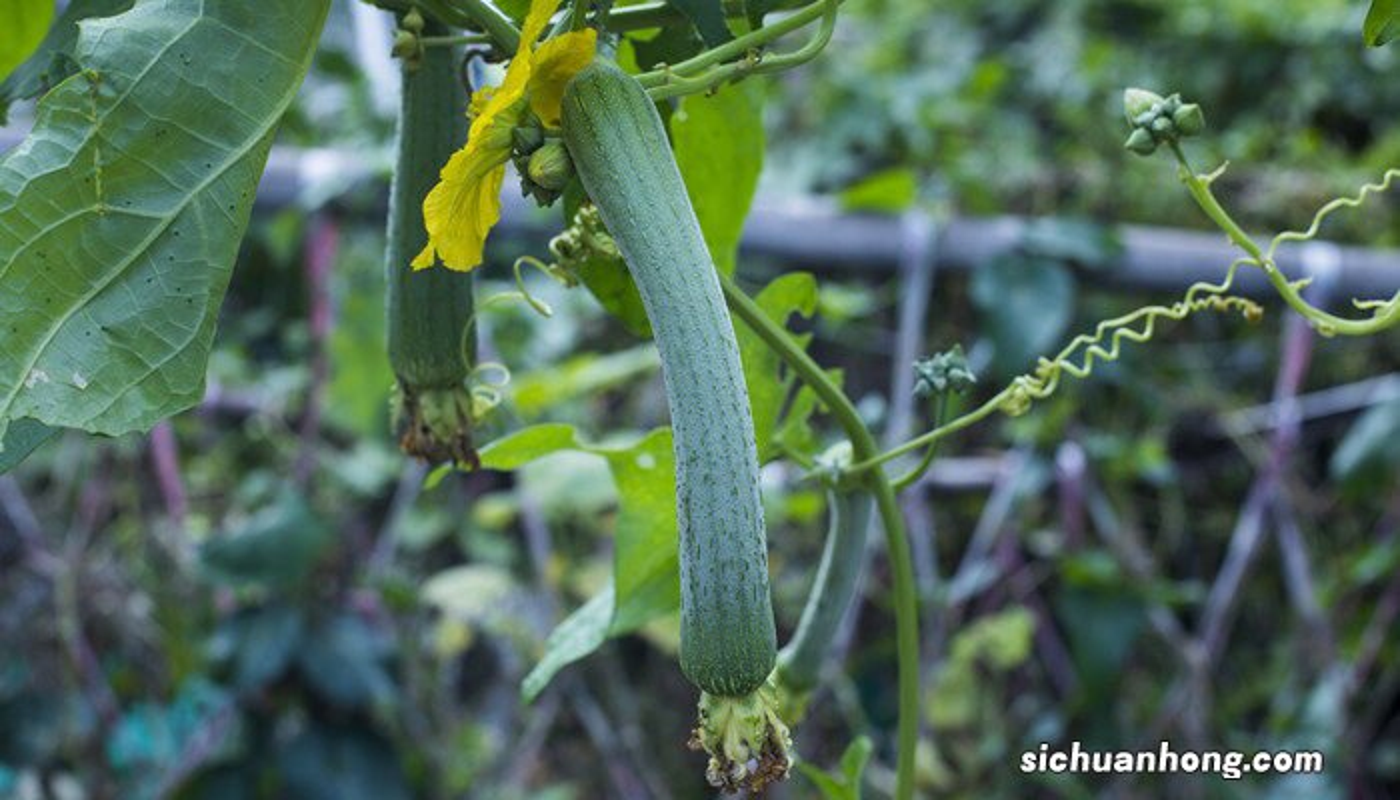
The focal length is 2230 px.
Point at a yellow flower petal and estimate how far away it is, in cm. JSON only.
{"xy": [461, 213], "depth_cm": 81.9}
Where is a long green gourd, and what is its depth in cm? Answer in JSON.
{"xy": [701, 421], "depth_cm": 77.0}
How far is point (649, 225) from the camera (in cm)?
78.5
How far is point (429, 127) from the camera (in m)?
0.929
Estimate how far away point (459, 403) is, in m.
0.995
